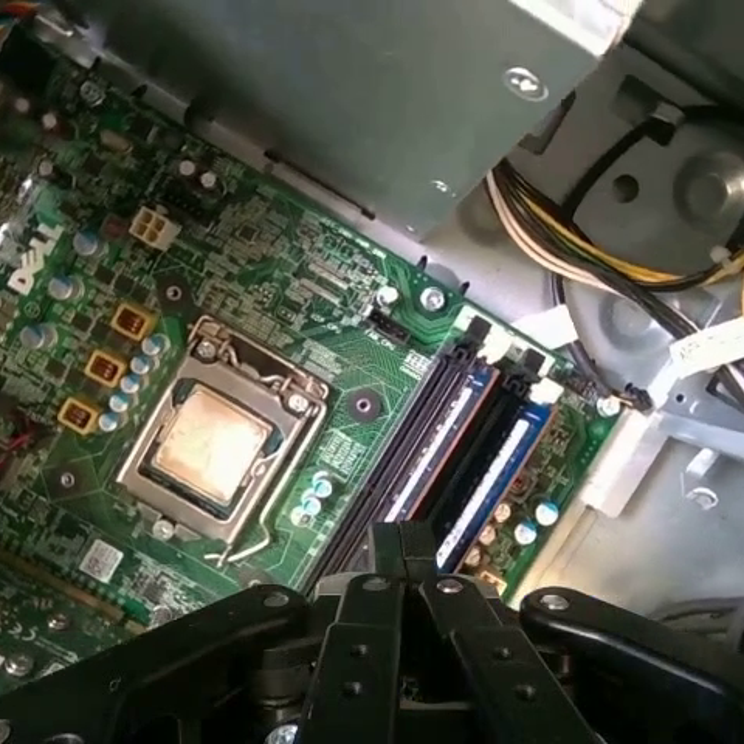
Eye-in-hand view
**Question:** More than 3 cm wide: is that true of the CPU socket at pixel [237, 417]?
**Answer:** yes

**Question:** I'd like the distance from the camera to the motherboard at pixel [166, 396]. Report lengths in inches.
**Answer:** 8.1 in

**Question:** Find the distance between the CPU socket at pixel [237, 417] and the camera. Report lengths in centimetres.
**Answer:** 20.7 cm

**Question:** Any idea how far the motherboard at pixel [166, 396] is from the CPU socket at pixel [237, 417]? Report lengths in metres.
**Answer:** 0.025 m

